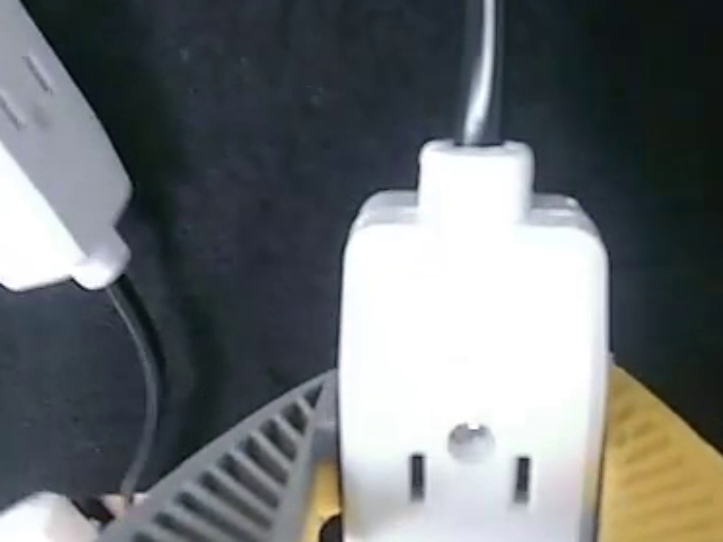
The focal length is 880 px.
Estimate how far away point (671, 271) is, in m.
0.164
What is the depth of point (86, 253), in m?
0.156
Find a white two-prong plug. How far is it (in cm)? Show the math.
Pixel: (473, 356)
Opposite edges: (339, 377), (605, 377)
Size in pixels = 605 − 339 = 266 px
Actual size ≈ 3.3 cm
Depth = focal length × actual size ÷ size in pixels = 880 × 3.3 ÷ 266 = 10.9 cm
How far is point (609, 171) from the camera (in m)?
0.153
